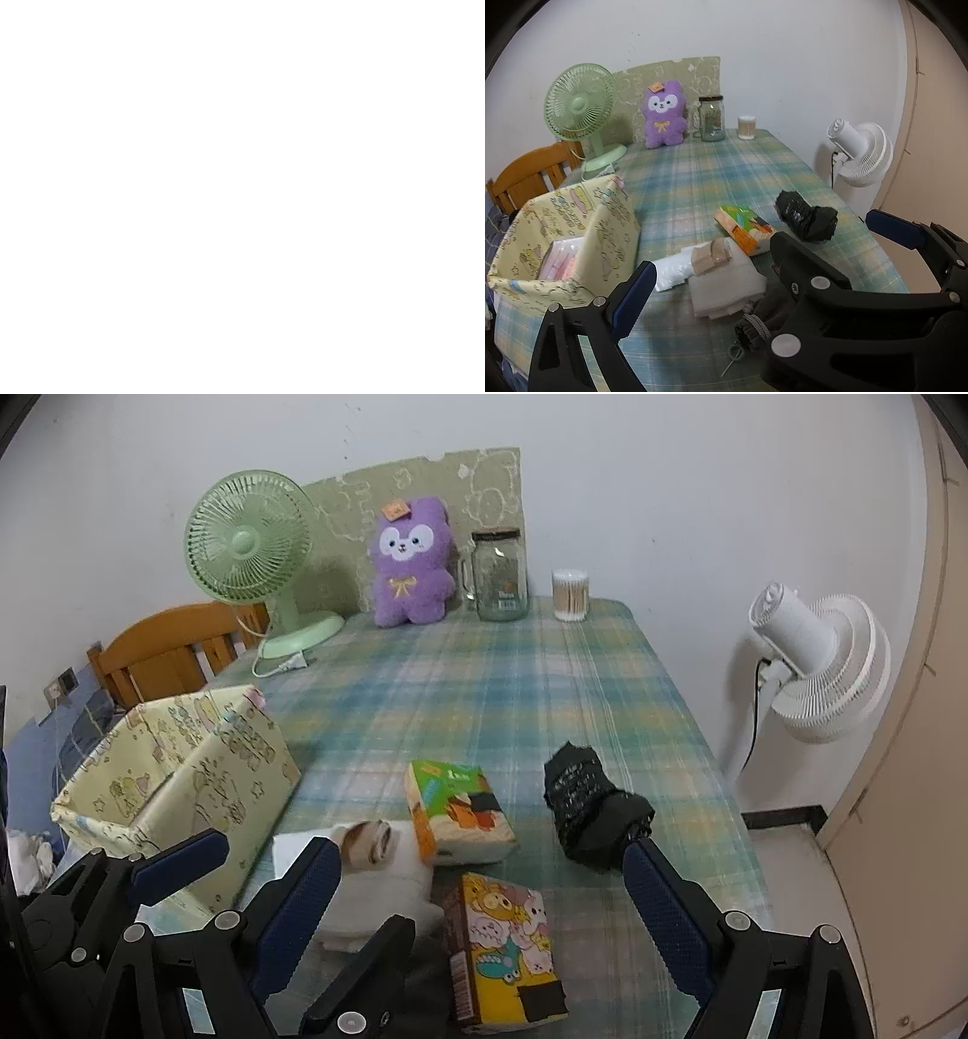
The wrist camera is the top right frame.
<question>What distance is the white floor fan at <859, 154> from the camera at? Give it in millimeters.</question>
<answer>Around 553 mm.</answer>
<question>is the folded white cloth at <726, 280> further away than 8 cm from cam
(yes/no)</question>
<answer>Yes.</answer>
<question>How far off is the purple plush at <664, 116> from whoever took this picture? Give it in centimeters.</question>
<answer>Around 47.5 cm.</answer>
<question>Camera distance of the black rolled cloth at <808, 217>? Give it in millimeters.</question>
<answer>Around 230 mm.</answer>
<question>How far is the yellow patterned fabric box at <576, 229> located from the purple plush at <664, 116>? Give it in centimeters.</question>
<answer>Around 40.6 cm.</answer>
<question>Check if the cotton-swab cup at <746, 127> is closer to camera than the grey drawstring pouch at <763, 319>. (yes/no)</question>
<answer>No.</answer>
